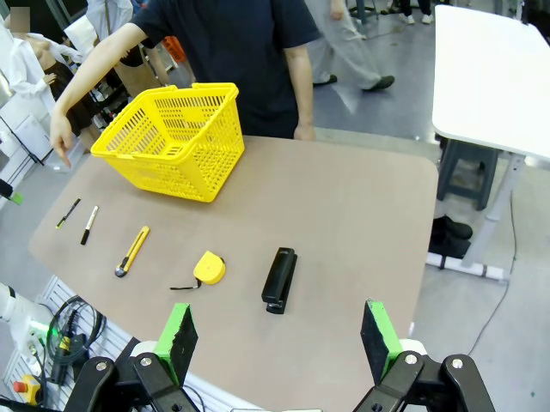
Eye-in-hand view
(1) If the arm's fingers were set just wide enough for the black stapler at pixel x=279, y=278, would they be too wide for the basket at pixel x=187, y=128?
Solution: no
(2) After spinning the image half a turn, is the basket at pixel x=187, y=128 on the left-hand side?
Solution: no
(3) If the goal is to get the basket at pixel x=187, y=128 farther from the photo's vertical midline, should I tap its right or left side?
Solution: right
(4) Could a hand that only just wraps around the basket at pixel x=187, y=128 manage to wrap around the black stapler at pixel x=279, y=278?
Solution: yes
